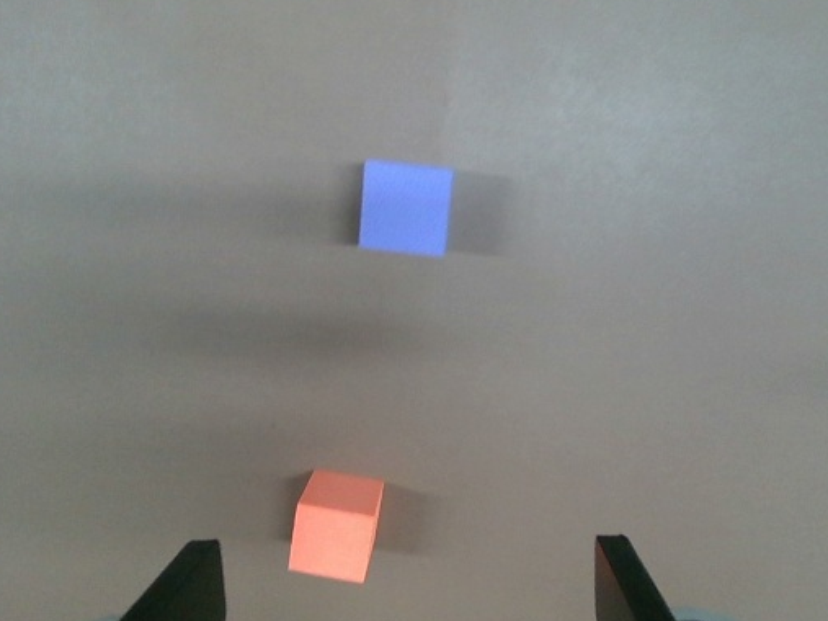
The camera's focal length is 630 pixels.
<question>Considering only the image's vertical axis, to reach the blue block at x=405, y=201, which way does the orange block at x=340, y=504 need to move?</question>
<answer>Up</answer>
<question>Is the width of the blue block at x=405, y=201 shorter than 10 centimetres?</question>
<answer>Yes</answer>
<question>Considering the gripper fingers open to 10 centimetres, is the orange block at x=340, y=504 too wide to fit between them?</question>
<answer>No</answer>
